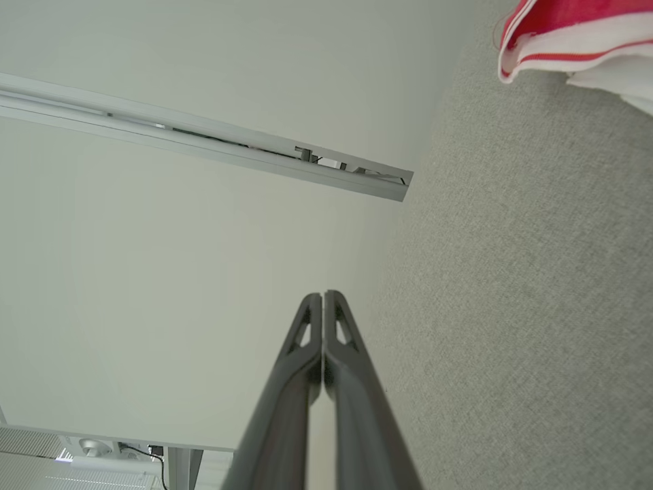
Measure the spot at column 48, row 382 to the garment seen at column 620, row 37, straight line. -> 120.1 cm
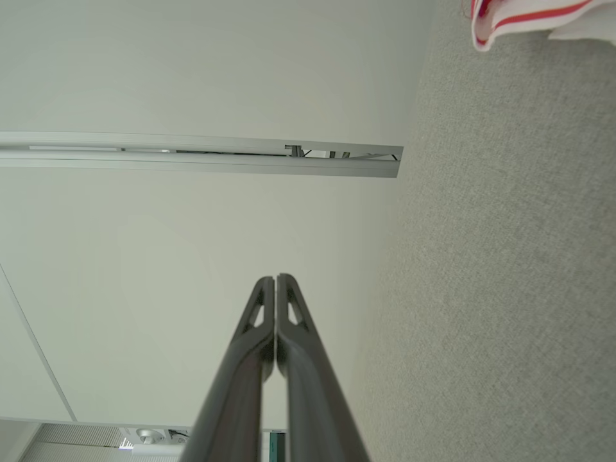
Measure the garment seen at column 601, row 23 to the spot at column 603, row 105, straight line. -> 3.8 cm
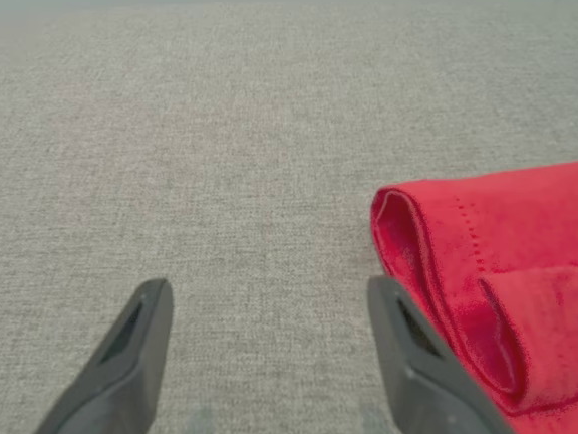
Measure the spot at column 517, row 390 to the spot at column 17, row 138, straight line. -> 23.4 cm
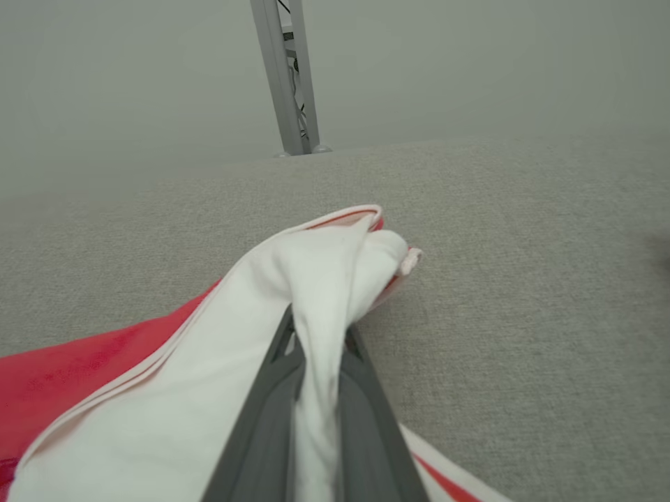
Measure the spot at column 650, row 130 to the spot at column 232, row 51, straight line. -> 52.5 cm
